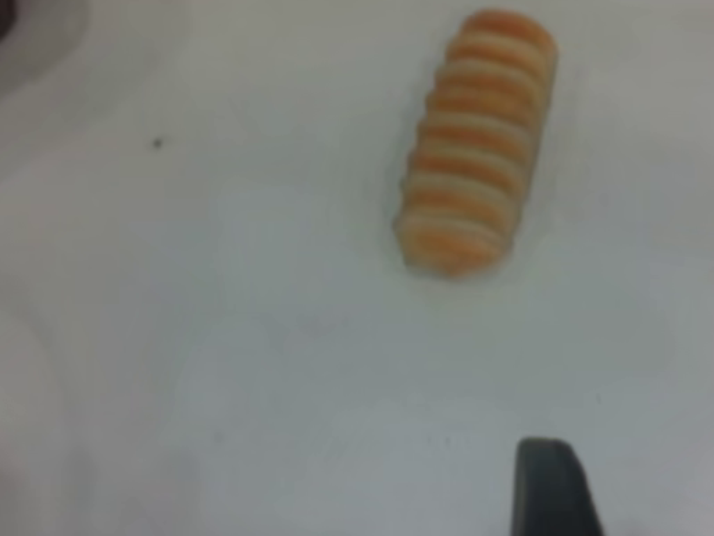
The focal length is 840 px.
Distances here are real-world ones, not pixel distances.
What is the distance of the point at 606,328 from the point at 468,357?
0.072 m

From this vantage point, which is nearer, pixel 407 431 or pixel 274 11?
pixel 407 431

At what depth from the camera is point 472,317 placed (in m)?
0.440

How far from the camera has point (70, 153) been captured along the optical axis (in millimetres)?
494

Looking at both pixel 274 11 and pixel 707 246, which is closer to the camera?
pixel 707 246

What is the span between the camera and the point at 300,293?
0.454m

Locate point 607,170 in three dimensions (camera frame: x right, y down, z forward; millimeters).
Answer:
(136, -53, 457)

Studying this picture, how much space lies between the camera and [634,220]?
44.7 centimetres

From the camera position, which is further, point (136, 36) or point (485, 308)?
point (136, 36)

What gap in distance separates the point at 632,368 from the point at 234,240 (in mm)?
221

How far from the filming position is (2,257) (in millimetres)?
479

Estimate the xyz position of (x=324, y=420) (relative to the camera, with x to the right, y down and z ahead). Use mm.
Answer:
(-17, 78, 432)

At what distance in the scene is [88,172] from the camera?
0.490m

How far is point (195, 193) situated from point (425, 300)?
0.144 metres

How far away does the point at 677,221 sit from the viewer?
0.444m

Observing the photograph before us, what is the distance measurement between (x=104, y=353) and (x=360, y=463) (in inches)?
5.89

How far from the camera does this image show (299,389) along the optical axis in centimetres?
43.8
